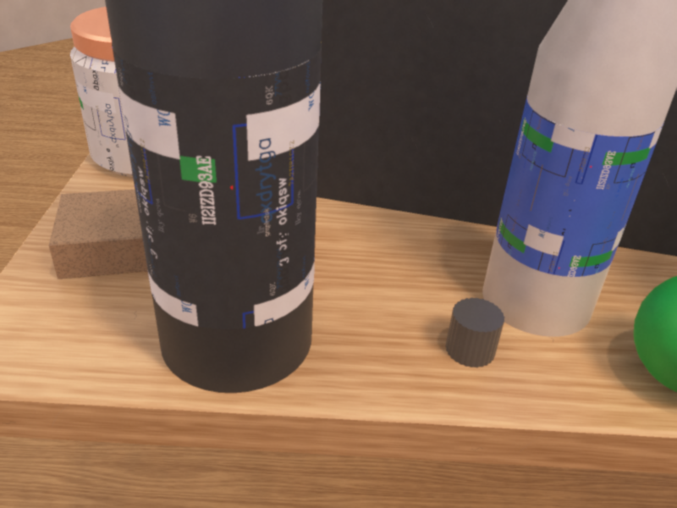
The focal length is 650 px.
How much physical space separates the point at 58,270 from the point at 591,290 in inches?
11.13

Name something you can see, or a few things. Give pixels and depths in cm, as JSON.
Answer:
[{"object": "box", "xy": [97, 234], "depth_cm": 35.2}, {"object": "cap", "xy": [474, 332], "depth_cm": 30.5}]

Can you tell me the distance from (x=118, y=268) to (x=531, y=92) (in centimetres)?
23.6

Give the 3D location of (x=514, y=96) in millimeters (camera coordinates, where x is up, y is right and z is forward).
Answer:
(90, 101, 371)

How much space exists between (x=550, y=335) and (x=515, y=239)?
58 millimetres

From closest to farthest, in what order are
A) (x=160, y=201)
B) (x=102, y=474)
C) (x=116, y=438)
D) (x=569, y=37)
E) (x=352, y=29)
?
(x=160, y=201) → (x=569, y=37) → (x=116, y=438) → (x=352, y=29) → (x=102, y=474)

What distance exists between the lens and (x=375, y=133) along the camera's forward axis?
1.324ft

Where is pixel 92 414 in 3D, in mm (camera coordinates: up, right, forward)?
(-73, -112, 294)

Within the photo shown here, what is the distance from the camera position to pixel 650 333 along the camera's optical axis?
0.294 m

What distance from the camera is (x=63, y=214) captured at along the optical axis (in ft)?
1.202

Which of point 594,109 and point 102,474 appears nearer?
point 594,109

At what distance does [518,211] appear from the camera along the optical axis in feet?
1.028

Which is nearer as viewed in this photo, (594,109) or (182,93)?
(182,93)

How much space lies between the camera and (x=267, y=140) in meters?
0.229

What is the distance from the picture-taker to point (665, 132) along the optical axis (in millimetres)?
362

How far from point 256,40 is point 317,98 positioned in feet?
0.146

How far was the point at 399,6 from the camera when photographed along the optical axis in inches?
14.05

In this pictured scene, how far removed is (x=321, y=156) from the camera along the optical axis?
16.60 inches
